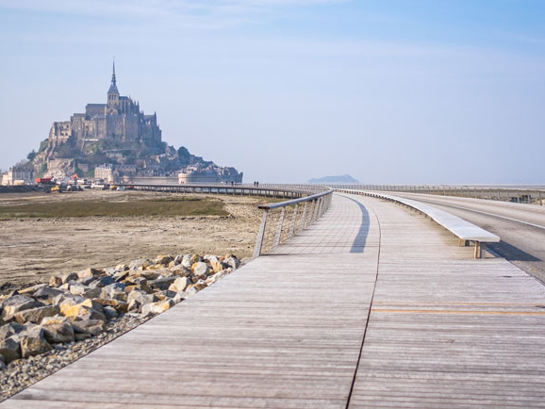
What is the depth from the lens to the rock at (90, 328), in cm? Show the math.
Opposite edges: (72, 326), (105, 326)
Actual size parallel to the image plane ≈ 40.2 cm
Size in the image = 105 - 72 = 33 px
Focal length ≈ 630 px
Distance from the camera = focal length · actual size / size in the image = 630 · 40.2 / 33 = 767.5 cm
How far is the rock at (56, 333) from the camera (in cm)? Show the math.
Opposite edges: (44, 335), (73, 332)
Actual size parallel to the image plane ≈ 32.8 cm
Size in the image = √((73 - 44)² + (335 - 332)²) = 29 px
Distance from the camera = focal length · actual size / size in the image = 630 · 32.8 / 29 = 712.6 cm
